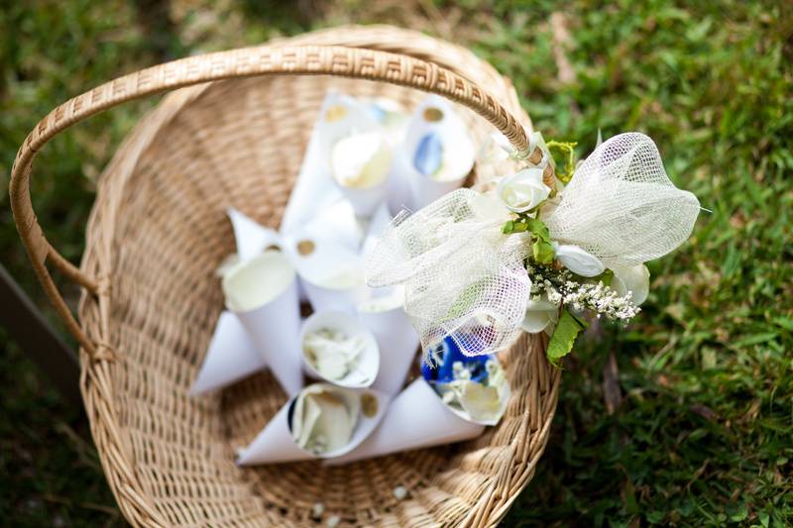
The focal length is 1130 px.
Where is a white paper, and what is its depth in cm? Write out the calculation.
Position in the image: (412, 426)
Edges: (325, 462), (484, 426)
Size in the image = sqrt((484 - 325)**2 + (462 - 426)**2) = 163 px
Actual size ~ 13.0 cm
Distance from the camera = focal length * actual size / size in the image = 1130 * 13.0 / 163 = 90.1 cm
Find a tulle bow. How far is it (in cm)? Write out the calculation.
Position in the image: (492, 261)
Edges: (370, 284), (688, 192)
Size in the image = sqrt((688 - 370)**2 + (284 - 192)**2) = 331 px
Actual size ~ 23.8 cm
Distance from the camera = focal length * actual size / size in the image = 1130 * 23.8 / 331 = 81.3 cm
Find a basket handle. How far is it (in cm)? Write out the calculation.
Position in the image: (216, 72)
Edges: (10, 191), (462, 76)
Size in the image = sqrt((462 - 10)**2 + (191 - 76)**2) = 466 px
Actual size ~ 31.4 cm
Distance from the camera = focal length * actual size / size in the image = 1130 * 31.4 / 466 = 76.1 cm
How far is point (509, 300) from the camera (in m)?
0.796
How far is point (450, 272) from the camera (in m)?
0.809
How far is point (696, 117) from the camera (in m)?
1.069
